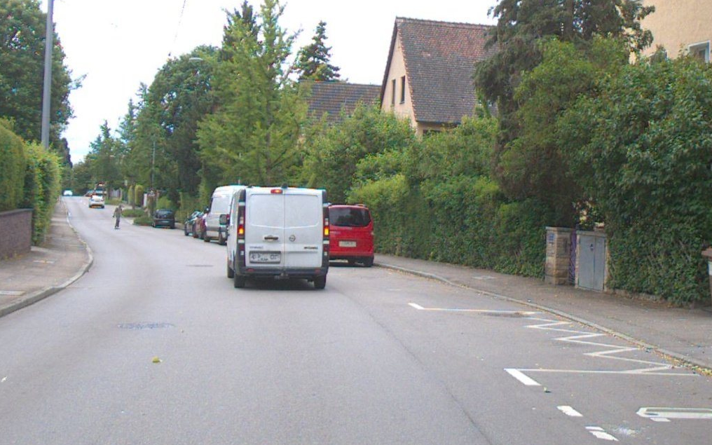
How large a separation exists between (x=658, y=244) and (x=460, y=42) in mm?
41248

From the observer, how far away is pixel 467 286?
24.8 m

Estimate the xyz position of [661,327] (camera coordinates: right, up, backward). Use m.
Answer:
(4.38, -1.43, -16.12)

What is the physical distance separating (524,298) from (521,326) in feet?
16.4

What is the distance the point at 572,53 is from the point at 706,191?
5352 millimetres

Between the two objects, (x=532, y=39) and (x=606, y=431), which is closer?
(x=606, y=431)

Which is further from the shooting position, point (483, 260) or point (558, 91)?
point (483, 260)

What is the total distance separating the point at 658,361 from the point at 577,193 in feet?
41.5

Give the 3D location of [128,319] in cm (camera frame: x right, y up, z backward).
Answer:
(-346, -140, -1737)

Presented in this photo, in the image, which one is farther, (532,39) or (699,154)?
(532,39)

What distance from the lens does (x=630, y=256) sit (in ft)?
69.6

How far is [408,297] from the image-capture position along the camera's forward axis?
70.4ft

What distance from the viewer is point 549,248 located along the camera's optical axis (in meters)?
25.5

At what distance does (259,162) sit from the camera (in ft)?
221

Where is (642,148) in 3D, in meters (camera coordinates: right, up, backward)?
(5.09, 1.25, -19.90)

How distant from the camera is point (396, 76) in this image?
61.8m

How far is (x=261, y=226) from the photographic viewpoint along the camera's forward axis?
70.9ft

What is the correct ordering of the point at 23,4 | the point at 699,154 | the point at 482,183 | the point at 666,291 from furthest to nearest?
1. the point at 23,4
2. the point at 482,183
3. the point at 666,291
4. the point at 699,154

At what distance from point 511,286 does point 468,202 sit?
581 centimetres

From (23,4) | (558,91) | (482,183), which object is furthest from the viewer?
(23,4)

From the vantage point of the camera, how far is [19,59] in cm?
5623

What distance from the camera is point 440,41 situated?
60219mm

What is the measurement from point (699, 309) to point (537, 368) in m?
7.90
